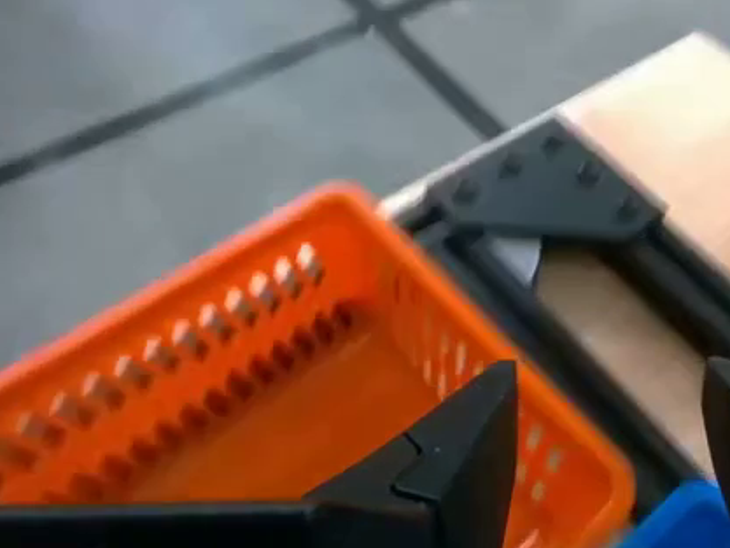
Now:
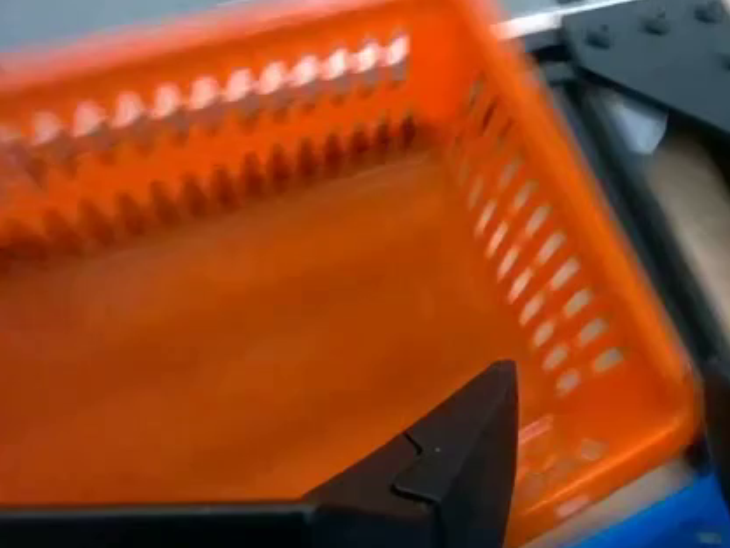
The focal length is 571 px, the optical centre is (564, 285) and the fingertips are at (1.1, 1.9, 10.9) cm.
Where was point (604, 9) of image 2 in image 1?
[463, 169]
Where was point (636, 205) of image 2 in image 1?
[534, 324]
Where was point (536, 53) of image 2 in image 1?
[413, 225]
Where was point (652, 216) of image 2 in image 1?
[550, 329]
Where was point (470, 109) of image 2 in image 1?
[385, 285]
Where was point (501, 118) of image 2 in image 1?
[406, 284]
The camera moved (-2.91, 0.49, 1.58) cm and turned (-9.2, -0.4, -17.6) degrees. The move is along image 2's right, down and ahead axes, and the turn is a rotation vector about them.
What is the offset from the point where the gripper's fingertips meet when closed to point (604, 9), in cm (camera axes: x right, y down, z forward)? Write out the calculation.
In image 1: (463, 169)
Lens distortion: small
With the camera's turn undone = (463, 169) rotated by (9.2, 0.4, 17.6) degrees = (518, 45)
Parallax in x = 518 − 604 = -86 px
Pixels from centre = 518 − 564 = -46 px
Depth = (focal length × move right − pixels from centre × move ahead) ÷ parallax = (571 × (-2.91) − (-46) × 1.58) ÷ (-86) = (-1661.61 − (-72.68)) ÷ (-86) = -1588.93 ÷ (-86) = 18.5 cm
Right of the camera = (x − centre x) × depth ÷ focal length = (604 − 564) × 18.5 ÷ 571 = 1.3 cm
Down from the camera = (y − centre y) × depth ÷ focal length = (9 − 285) × 18.5 ÷ 571 = -8.9 cm
From the fingertips = (right, down, depth) − fingertips = (1.3, -8.9, 18.5) − (1.1, 1.9, 10.9) = (0.2, -10.8, 7.6) cm
Is that point where the fingertips would close? no
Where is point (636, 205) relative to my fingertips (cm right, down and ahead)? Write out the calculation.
In image 1: (534, 324)
Lens distortion: small
With the camera's turn undone = (534, 324) rotated by (9.2, 0.4, 17.6) degrees = (541, 223)
Parallax in x = 541 − 636 = -95 px
Pixels from centre = 541 − 564 = -23 px
Depth = (focal length × move right − pixels from centre × move ahead) ÷ parallax = (571 × (-2.91) − (-23) × 1.58) ÷ (-95) = (-1661.61 − (-36.34)) ÷ (-95) = -1625.27 ÷ (-95) = 17.1 cm
Right of the camera = (x − centre x) × depth ÷ focal length = (636 − 564) × 17.1 ÷ 571 = 2.2 cm
Down from the camera = (y − centre y) × depth ÷ focal length = (205 − 285) × 17.1 ÷ 571 = -2.4 cm
From the fingertips = (right, down, depth) − fingertips = (2.2, -2.4, 17.1) − (1.1, 1.9, 10.9) = (1.1, -4.3, 6.2) cm
Is that point where the fingertips would close? no
